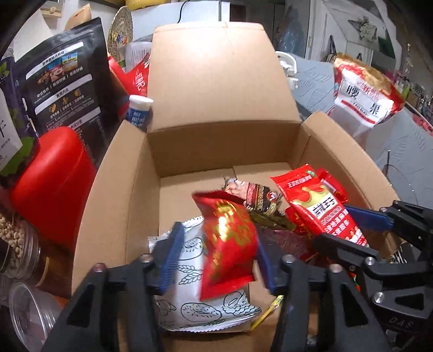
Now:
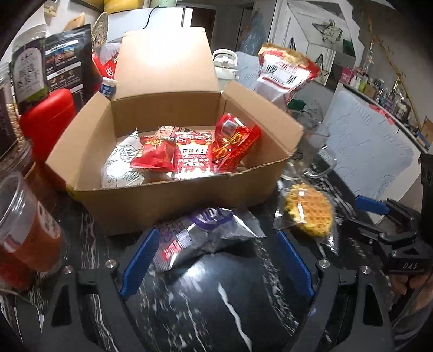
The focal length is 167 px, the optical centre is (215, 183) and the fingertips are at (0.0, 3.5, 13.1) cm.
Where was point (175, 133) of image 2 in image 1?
[251, 195]
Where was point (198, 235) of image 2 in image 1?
out of view
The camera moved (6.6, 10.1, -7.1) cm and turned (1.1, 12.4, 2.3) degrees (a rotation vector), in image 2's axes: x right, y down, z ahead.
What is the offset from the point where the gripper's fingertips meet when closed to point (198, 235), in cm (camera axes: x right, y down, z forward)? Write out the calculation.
Same point in image 1: out of view, so can't triangulate
Depth by eye ≈ 15.6 cm
Right of the camera ≈ -1.6 cm
Down from the camera ≈ 5.1 cm
Offset = (right, down, depth) - fingertips = (-1.6, 5.1, 15.6) - (0.0, 3.5, 13.1) = (-1.6, 1.6, 2.5) cm
Would the fingertips close on that exact spot? no
